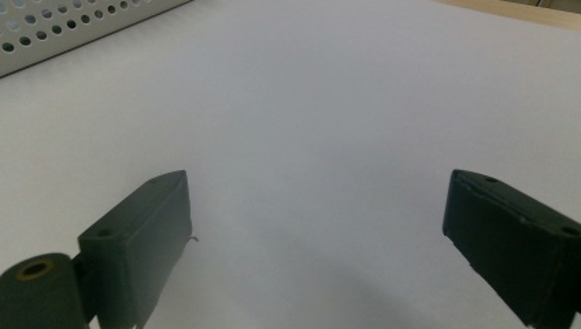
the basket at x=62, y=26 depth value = 30.5 cm
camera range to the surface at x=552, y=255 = 6.2 cm
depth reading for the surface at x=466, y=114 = 21.3 cm
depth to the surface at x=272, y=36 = 31.2 cm
